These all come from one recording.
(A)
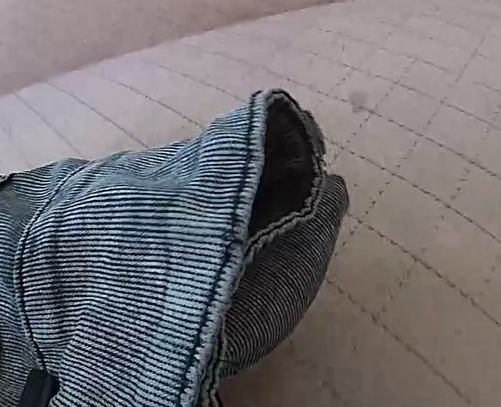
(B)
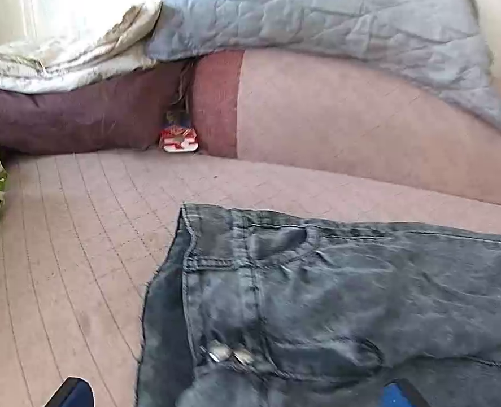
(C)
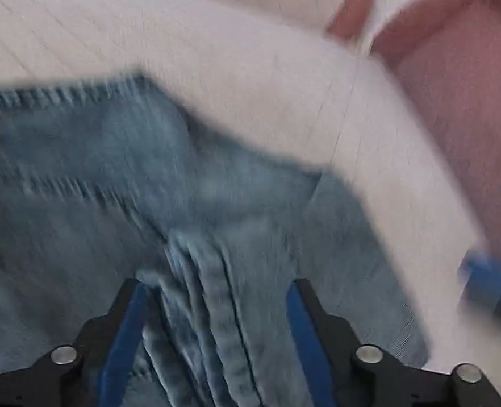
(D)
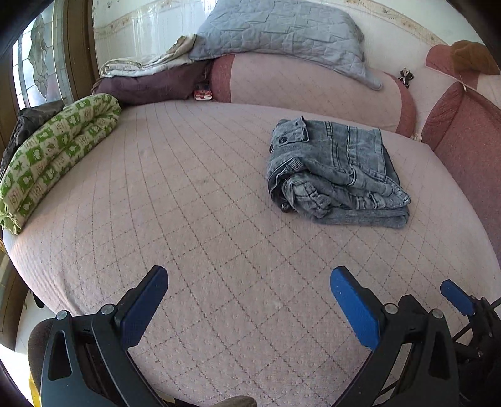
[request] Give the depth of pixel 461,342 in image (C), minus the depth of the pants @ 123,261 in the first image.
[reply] 22.9 centimetres
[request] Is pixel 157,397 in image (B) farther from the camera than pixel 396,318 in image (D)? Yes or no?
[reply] yes
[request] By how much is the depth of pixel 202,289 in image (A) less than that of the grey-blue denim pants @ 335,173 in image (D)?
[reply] 12.2 centimetres
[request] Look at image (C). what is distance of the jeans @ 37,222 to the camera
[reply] 15.0 centimetres
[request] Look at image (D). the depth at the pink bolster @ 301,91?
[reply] 52.6 centimetres
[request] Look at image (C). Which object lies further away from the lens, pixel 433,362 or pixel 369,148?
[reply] pixel 369,148
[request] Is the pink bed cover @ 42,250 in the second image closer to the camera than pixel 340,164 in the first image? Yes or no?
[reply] no
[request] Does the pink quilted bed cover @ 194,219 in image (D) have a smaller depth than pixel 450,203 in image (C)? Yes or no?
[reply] yes
